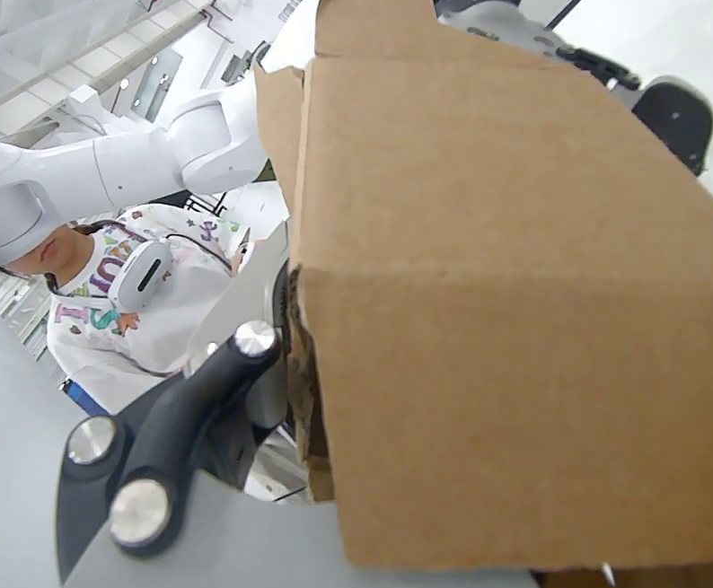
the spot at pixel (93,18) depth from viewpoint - 193.2 inches.
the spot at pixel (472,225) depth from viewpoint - 3.0 inches.
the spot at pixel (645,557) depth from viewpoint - 2.6 inches.
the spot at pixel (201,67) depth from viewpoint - 211.6 inches.
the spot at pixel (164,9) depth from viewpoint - 214.9 inches.
